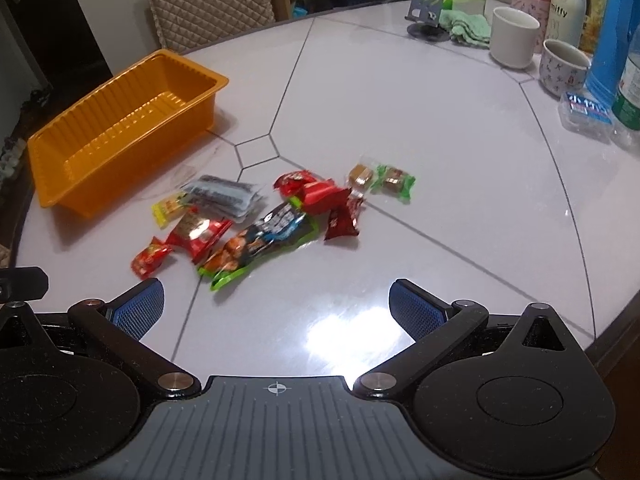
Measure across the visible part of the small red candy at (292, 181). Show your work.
Actual span ≈ 3.8 cm
Endpoints: (279, 190), (309, 171)
Span in pixels = √((309 − 279)² + (190 − 171)²) = 36 px
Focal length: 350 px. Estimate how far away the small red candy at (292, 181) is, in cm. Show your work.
Distance = focal length × actual span / span in pixels = 350 × 3.8 / 36 = 36.9 cm
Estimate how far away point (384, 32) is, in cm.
57.6
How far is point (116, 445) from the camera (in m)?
0.038
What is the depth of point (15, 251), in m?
0.390
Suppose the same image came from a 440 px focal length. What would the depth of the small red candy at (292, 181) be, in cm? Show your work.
Distance = focal length × actual span / span in pixels = 440 × 3.8 / 36 = 46.4 cm
